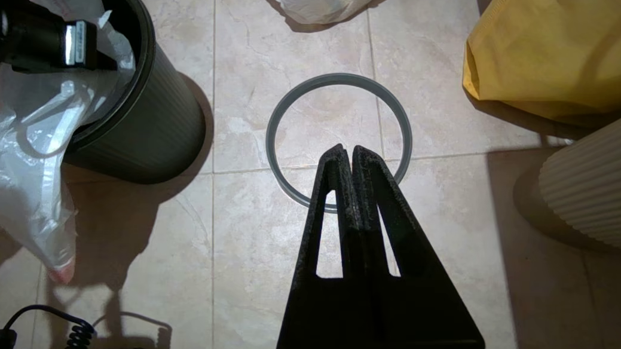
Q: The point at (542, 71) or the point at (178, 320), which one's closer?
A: point at (542, 71)
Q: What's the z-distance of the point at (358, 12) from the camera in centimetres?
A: 73.9
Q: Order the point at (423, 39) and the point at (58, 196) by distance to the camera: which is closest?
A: point at (58, 196)
